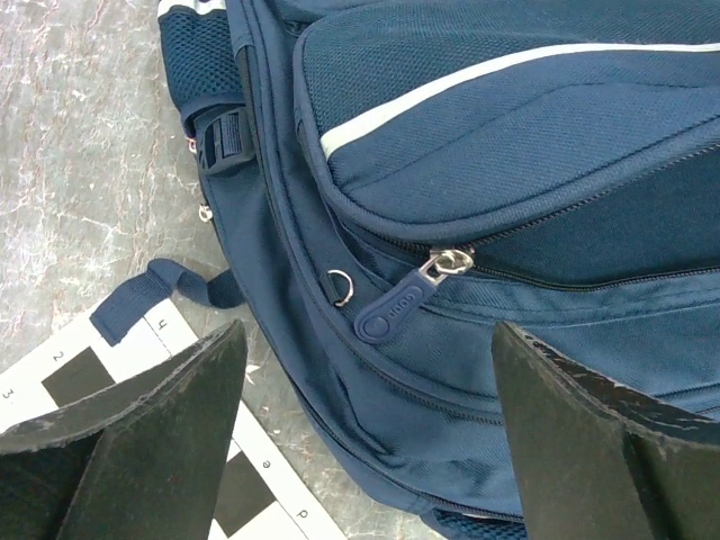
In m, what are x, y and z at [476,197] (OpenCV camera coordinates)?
(0.032, -0.020, 0.134)

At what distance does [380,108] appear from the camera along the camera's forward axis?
0.160 m

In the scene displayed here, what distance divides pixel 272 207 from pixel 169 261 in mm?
136

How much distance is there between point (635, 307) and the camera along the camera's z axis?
6.98 inches

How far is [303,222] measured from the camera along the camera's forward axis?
0.627 feet

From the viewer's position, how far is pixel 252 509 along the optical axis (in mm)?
295

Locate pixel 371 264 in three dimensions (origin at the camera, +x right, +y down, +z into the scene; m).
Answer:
(0.004, -0.002, 0.175)

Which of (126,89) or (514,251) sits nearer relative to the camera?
(514,251)

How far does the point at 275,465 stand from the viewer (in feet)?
0.980

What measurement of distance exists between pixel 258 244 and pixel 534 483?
0.523ft

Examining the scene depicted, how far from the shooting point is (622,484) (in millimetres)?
69

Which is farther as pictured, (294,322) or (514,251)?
(294,322)

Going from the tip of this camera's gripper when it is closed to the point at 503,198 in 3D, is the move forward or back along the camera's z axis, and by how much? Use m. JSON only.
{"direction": "back", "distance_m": 0.019}

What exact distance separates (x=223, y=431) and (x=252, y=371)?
0.617ft

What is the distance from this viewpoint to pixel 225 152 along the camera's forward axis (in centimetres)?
23.7

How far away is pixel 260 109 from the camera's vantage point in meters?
0.216

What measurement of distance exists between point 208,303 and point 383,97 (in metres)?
0.198

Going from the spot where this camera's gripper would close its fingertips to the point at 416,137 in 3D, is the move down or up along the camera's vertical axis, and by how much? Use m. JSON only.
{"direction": "up", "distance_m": 0.059}

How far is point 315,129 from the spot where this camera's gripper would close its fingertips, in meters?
0.071

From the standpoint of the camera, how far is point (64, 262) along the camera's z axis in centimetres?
32.2

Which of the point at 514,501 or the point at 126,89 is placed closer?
the point at 514,501

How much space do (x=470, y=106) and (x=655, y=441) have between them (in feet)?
0.361

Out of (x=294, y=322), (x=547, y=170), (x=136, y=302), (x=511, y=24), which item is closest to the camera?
(x=547, y=170)

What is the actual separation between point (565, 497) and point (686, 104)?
0.101 m

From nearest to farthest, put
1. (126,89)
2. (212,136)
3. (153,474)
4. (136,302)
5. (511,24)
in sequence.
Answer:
1. (153,474)
2. (511,24)
3. (212,136)
4. (136,302)
5. (126,89)

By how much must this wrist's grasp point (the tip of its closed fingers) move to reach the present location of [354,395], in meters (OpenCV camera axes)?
(-0.005, 0.030, 0.043)

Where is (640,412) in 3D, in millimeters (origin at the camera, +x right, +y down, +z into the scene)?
(46, 23, 78)
